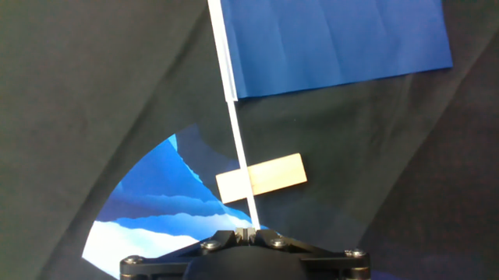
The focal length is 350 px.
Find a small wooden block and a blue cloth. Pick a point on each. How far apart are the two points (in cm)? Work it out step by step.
Small wooden block: pixel (277, 173), depth ≈ 29.9 cm
Blue cloth: pixel (309, 43), depth ≈ 31.3 cm
Gap across the image ≈ 11.8 cm
Depth gap = 31.3 - 29.9 = 1.4 cm
Distance = sqrt(gap across the image^2 + depth gap^2) = sqrt(11.8^2 + 1.4^2) = 11.9 cm
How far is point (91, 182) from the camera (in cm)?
30.7
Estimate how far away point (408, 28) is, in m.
0.315
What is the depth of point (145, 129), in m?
0.309
